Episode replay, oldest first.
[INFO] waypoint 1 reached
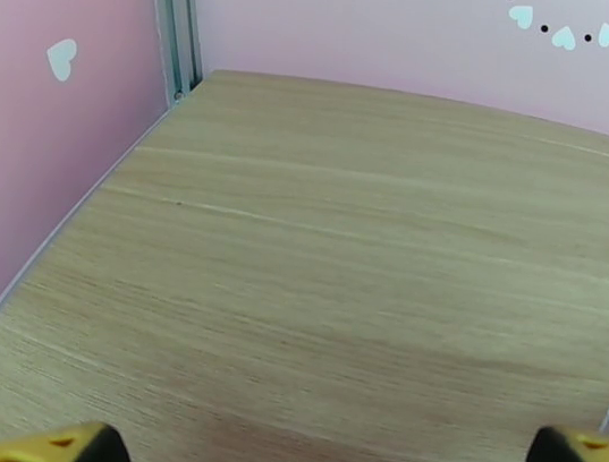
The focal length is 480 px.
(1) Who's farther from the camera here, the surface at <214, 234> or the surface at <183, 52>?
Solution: The surface at <183, 52> is the more distant one.
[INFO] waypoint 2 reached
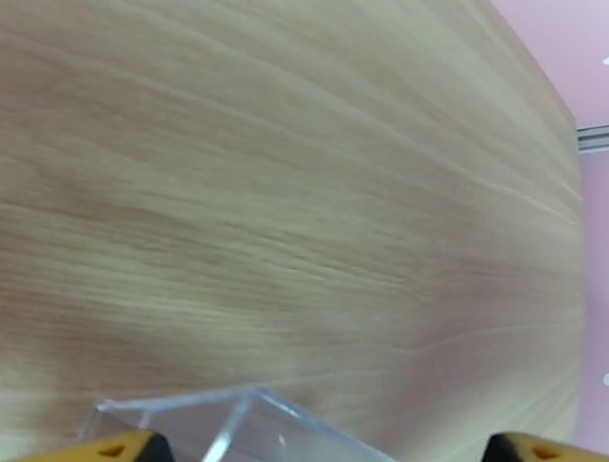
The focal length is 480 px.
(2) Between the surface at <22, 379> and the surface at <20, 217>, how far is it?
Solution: Just about 4.8 cm.
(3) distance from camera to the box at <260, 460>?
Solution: Looks like 17.8 cm.
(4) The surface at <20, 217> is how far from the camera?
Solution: 12.1 cm, roughly.
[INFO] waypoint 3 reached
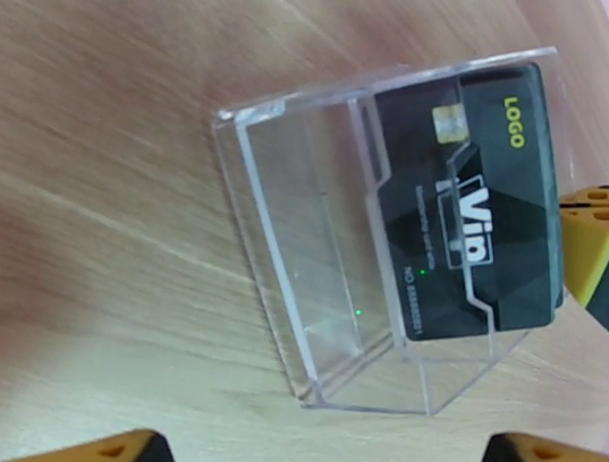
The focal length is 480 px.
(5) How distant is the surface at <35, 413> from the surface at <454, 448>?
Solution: It's about 22.7 cm.
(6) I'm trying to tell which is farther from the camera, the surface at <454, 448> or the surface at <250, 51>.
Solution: The farther one is the surface at <454, 448>.
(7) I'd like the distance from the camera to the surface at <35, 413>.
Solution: About 10.8 cm.
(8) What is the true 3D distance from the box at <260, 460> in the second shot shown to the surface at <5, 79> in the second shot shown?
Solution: Estimated: 16.8 cm.
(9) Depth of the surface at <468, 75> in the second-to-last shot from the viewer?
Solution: I'd estimate 34.9 cm.
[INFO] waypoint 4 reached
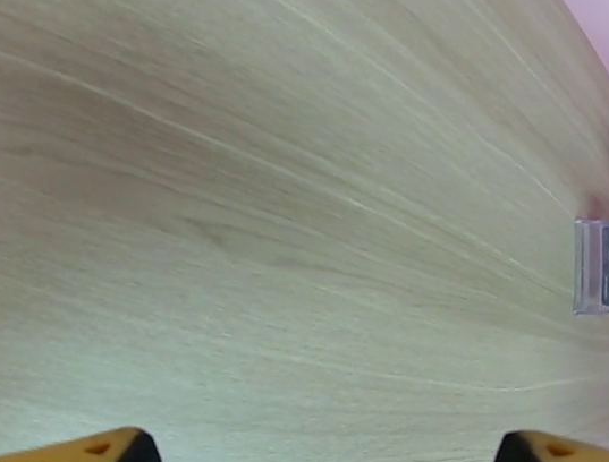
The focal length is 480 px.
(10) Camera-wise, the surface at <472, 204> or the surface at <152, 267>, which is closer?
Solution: The surface at <152, 267> is closer.
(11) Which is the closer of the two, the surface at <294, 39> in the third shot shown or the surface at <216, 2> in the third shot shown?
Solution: The surface at <216, 2> in the third shot shown, by the look of it.
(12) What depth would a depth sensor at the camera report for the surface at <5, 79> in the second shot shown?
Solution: About 11.6 cm from the camera.
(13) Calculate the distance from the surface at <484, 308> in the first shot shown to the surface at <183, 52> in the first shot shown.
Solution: Estimated: 38.1 cm.
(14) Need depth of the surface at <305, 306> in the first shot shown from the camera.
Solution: Roughly 24.8 cm.
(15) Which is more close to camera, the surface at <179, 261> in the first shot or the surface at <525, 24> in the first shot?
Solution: The surface at <179, 261> in the first shot sits closer.
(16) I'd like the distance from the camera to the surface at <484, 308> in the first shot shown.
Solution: 24.3 cm, roughly.
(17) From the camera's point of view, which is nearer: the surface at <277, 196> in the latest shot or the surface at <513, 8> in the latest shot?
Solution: The surface at <277, 196> in the latest shot is in front.
